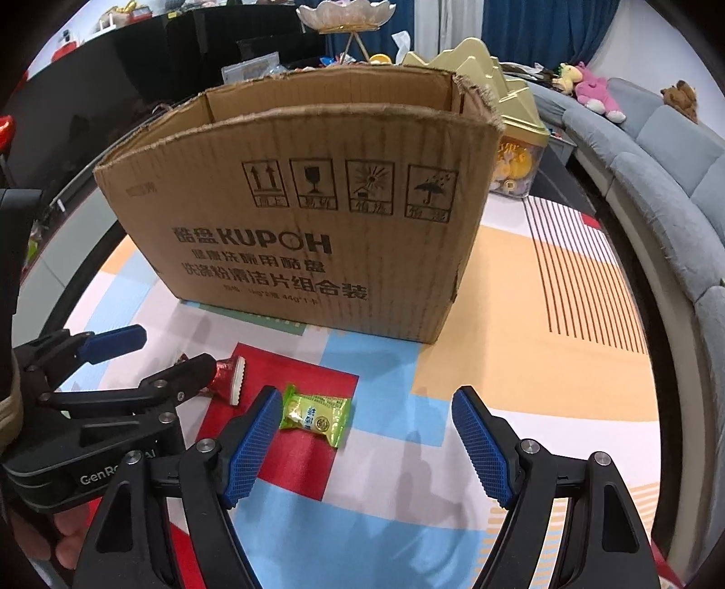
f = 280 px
<question>Could you estimate how far the round table seen at [520, 281] is from the camera?</question>
<answer>Around 22.2 cm.</answer>
<question>From the camera, how far is the gold-lidded sweet tin seen at [512, 118]?</question>
<answer>Around 21.6 cm.</answer>
<question>Quick check: how far is the gold-lidded sweet tin seen at [512, 118] from the point at [578, 156]?</question>
<answer>Around 138.1 cm.</answer>
<question>is the point at [387, 375] behind the point at [578, 156] depth-wise</question>
<answer>Nope.</answer>
<question>How distant is the round table seen at [520, 281] from the point at [456, 309]?</question>
<answer>Around 7.5 cm.</answer>
<question>Check whether the distance from the camera to the point at [500, 248] is below 10 cm.</question>
<answer>Nope.</answer>
<question>how far away is the point at [498, 171] from the camera in this shot</question>
<answer>Around 27.4 cm.</answer>
<question>Quick one: depth of the point at [375, 385]?</question>
<answer>Around 17.6 cm.</answer>
